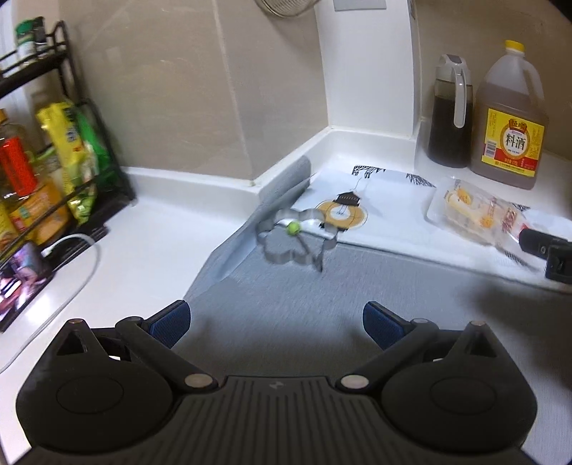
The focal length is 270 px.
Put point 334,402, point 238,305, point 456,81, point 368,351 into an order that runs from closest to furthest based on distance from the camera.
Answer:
point 334,402 → point 368,351 → point 238,305 → point 456,81

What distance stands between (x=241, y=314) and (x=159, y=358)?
5.49 inches

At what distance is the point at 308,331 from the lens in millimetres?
192

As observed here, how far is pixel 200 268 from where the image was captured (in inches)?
10.76

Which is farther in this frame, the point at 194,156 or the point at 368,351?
the point at 194,156

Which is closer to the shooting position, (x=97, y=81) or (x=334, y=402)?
(x=334, y=402)

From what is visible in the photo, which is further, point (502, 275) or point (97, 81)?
point (97, 81)

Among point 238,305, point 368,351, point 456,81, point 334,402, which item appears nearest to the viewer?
point 334,402

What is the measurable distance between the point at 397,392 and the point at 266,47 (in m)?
0.302

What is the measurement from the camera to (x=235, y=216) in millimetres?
322

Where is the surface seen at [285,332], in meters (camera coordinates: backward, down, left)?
(-0.194, 0.067, -0.004)

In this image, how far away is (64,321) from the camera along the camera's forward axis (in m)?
0.235

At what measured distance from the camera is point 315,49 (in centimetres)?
30.3

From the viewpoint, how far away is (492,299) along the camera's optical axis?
17.6 centimetres

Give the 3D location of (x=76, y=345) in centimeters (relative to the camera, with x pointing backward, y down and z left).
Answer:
(-7.3, 3.8, 7.5)

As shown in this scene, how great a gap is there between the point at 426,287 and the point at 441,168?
0.279m

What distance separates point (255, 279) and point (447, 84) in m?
0.433

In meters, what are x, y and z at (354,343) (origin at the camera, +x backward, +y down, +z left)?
(-0.179, 0.072, -0.053)

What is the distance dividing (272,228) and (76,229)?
0.320 m

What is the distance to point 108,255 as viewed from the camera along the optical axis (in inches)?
12.69

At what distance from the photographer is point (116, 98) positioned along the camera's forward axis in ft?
1.022

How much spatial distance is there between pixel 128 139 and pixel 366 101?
383 mm

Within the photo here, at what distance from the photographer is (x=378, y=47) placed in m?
0.295
